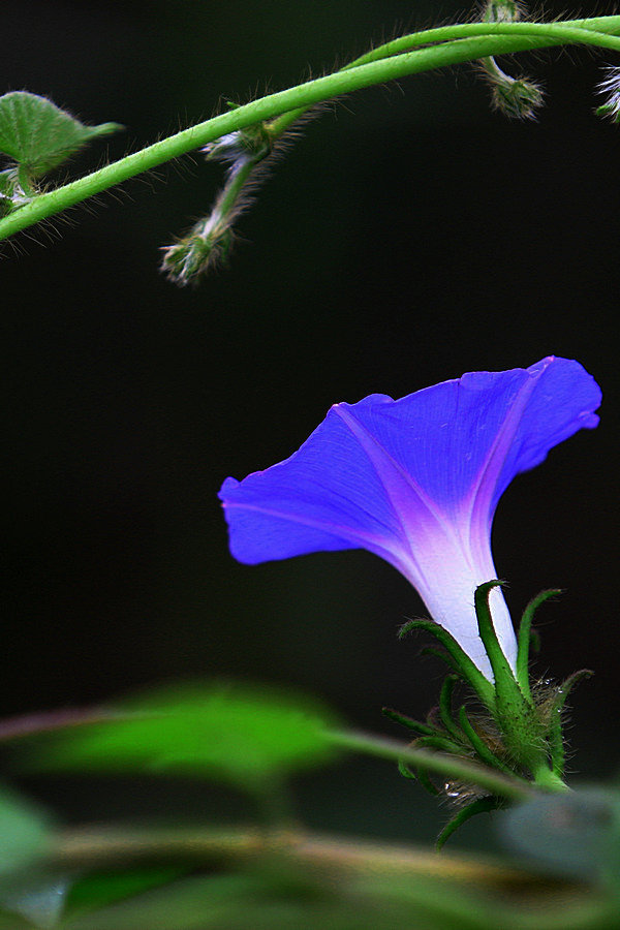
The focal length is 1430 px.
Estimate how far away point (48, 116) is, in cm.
17.7
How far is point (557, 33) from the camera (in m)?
0.172
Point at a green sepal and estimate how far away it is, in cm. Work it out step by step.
Pixel: (507, 688)
Edge pixels: (478, 585), (530, 767)
Size in the image = √((530 − 478)² + (767 − 585)²) = 189 px
Real size ≈ 2.1 cm
Distance = focal length × real size ÷ size in the image = 1430 × 2.1 ÷ 189 = 15.9 cm
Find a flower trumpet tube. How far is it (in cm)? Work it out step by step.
Pixel: (419, 484)
Edge pixels: (236, 555), (595, 415)
Size in the image = √((595 − 236)² + (555 − 415)²) = 385 px
Real size ≈ 4.9 cm
Distance = focal length × real size ÷ size in the image = 1430 × 4.9 ÷ 385 = 18.2 cm
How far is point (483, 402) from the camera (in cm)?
17.4
